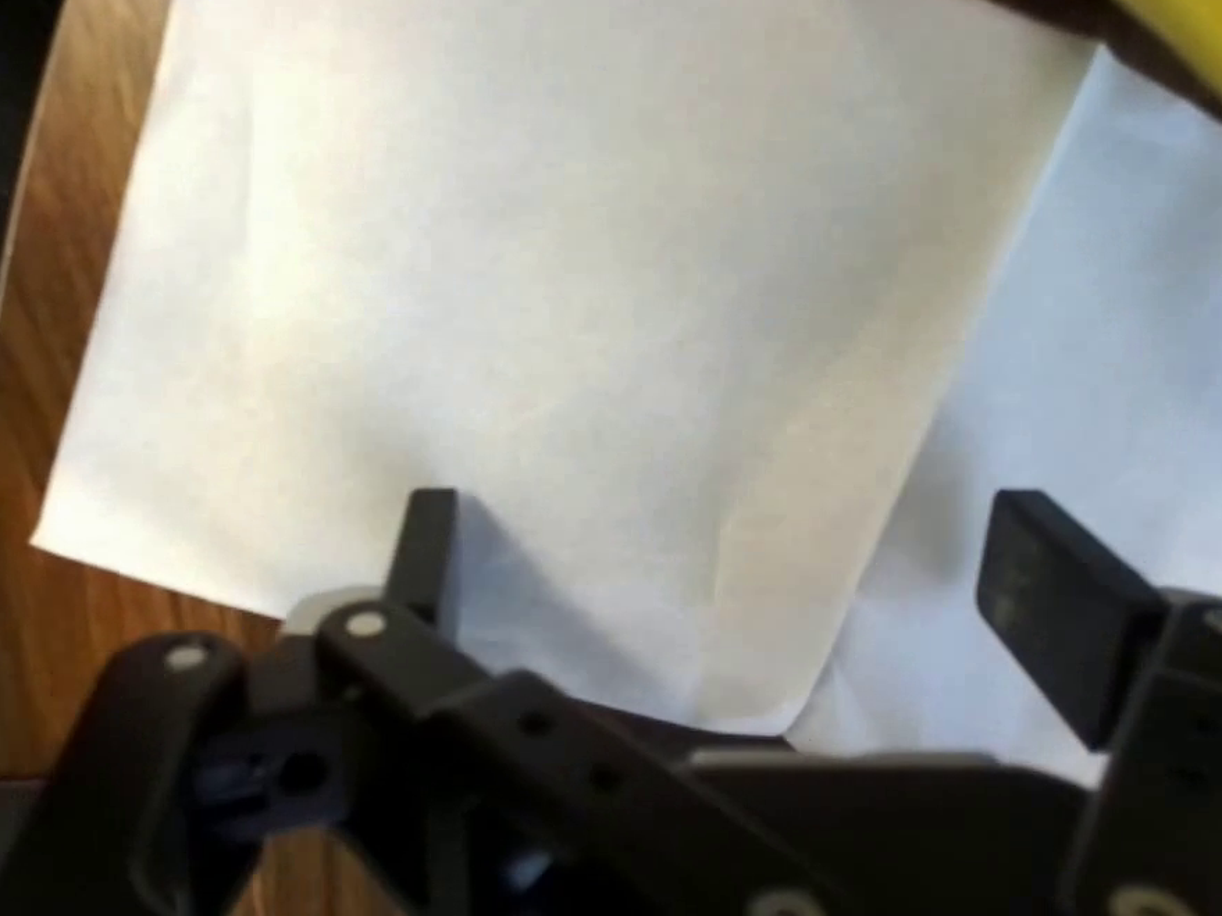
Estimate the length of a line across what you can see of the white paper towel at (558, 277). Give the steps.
Actual size ~ 12.6 cm
Opposite edges: (135, 165), (947, 380)
Size in the image = sqrt((947 - 135)**2 + (380 - 165)**2) = 840 px
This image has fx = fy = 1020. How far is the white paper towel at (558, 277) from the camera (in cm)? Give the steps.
Distance = focal length * actual size / size in the image = 1020 * 12.6 / 840 = 15.3 cm
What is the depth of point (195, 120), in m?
0.14
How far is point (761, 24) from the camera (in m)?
0.14
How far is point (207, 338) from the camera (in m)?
0.15
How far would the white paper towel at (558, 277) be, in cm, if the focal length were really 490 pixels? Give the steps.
Distance = focal length * actual size / size in the image = 490 * 12.6 / 840 = 7.3 cm
